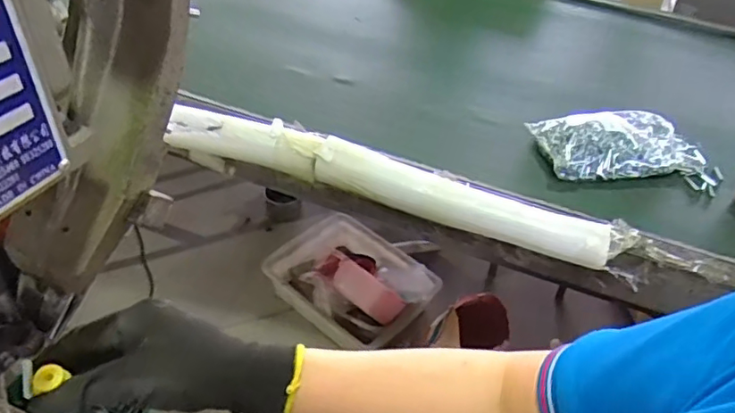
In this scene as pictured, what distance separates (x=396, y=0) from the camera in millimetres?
1615

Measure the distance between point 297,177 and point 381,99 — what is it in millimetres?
299

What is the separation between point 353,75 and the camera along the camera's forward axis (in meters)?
1.190

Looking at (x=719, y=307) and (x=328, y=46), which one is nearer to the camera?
(x=719, y=307)

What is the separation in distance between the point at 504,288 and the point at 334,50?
3.490ft

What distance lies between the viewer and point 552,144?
3.328 feet

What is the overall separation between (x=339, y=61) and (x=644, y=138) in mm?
655

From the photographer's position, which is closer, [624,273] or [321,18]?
[624,273]

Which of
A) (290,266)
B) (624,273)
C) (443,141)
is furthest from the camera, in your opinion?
(290,266)

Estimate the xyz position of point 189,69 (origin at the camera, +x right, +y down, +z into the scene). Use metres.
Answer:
(-0.360, -0.281, 1.143)

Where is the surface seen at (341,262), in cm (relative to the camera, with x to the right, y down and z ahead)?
(-7.8, 17.8, 176.9)

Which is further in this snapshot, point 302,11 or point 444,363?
point 302,11

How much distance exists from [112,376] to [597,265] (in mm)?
711

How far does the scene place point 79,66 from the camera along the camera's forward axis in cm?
29.5

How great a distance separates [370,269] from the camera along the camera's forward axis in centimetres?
186.5

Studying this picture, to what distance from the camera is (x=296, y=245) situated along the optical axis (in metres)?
1.911

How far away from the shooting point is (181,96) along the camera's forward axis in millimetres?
1065

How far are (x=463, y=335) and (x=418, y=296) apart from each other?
306 mm

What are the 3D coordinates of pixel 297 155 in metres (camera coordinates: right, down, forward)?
(-0.117, -0.087, 0.947)

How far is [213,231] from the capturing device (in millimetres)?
2115

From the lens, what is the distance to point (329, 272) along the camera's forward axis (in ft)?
5.831

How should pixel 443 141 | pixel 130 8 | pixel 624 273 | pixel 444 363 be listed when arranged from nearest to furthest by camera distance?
pixel 130 8, pixel 444 363, pixel 624 273, pixel 443 141

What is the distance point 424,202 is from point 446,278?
1057 millimetres
